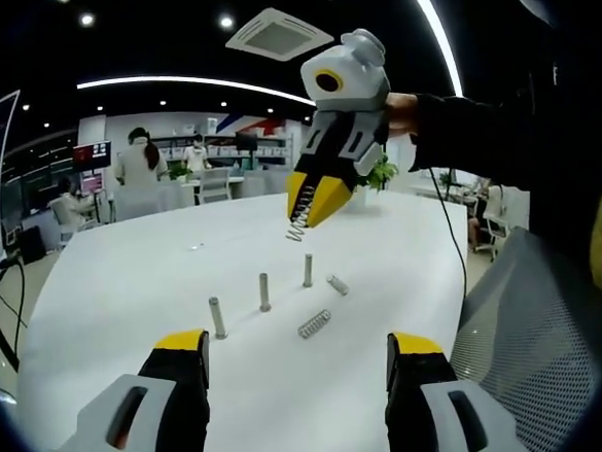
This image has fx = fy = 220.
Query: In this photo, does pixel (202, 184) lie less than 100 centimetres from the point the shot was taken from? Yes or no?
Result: No
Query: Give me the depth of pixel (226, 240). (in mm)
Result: 586 millimetres
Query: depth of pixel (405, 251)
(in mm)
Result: 521 millimetres
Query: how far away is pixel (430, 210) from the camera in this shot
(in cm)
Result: 113.8 centimetres
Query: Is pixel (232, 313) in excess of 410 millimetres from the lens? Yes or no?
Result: No
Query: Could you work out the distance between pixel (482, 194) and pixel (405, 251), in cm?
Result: 315.9 centimetres
